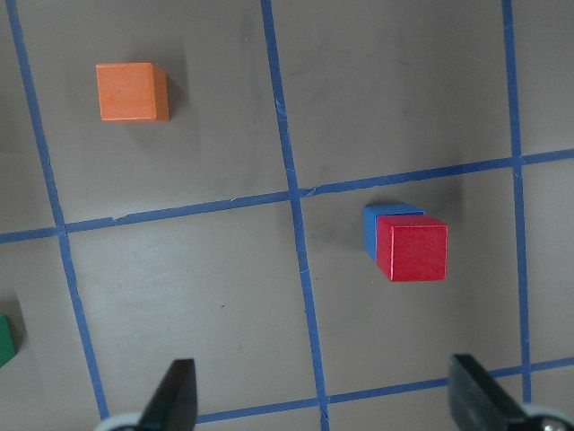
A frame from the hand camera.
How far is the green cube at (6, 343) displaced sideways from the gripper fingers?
Left 312 millimeters.
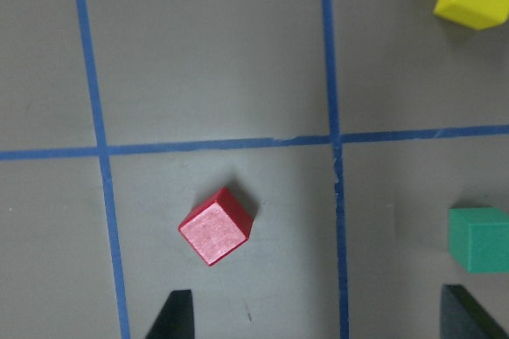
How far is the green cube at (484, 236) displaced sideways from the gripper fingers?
Right 174 millimeters.
